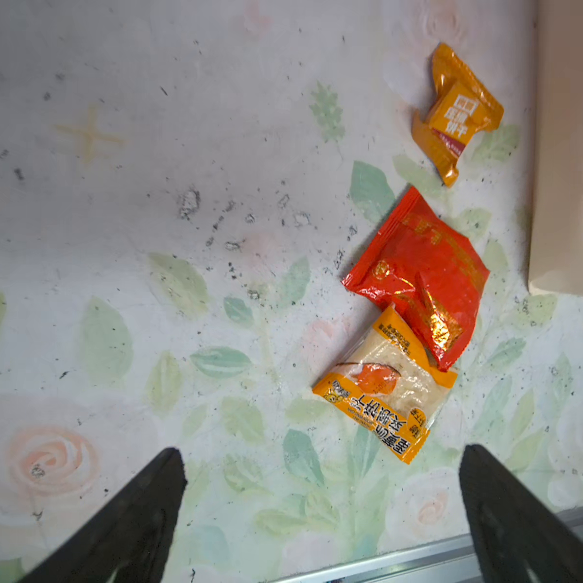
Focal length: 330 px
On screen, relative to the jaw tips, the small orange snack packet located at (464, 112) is higher.
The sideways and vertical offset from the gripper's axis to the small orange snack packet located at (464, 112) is 9.9 cm to the right and 8.4 cm up.
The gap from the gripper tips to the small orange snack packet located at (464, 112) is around 22.7 cm.
